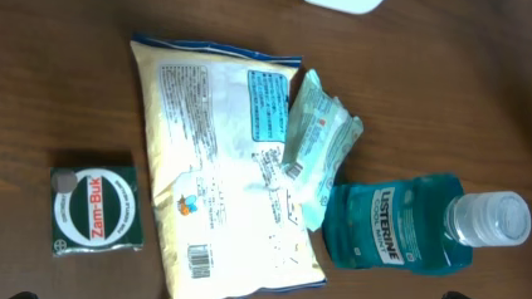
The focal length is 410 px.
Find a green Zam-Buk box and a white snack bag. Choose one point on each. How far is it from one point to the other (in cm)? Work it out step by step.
Green Zam-Buk box: at (96, 191), depth ≈ 29.3 cm
White snack bag: at (229, 221), depth ≈ 30.7 cm
Gap in the image plane ≈ 9.8 cm
Depth gap = 30.7 - 29.3 = 1.4 cm
Distance = √(gap in the image plane² + depth gap²) = √(9.8² + 1.4²) = 9.9 cm
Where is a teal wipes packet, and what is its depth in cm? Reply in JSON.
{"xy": [325, 130], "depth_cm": 36.0}
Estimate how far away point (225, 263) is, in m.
0.302
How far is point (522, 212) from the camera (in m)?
0.232
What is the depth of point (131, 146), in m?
0.332
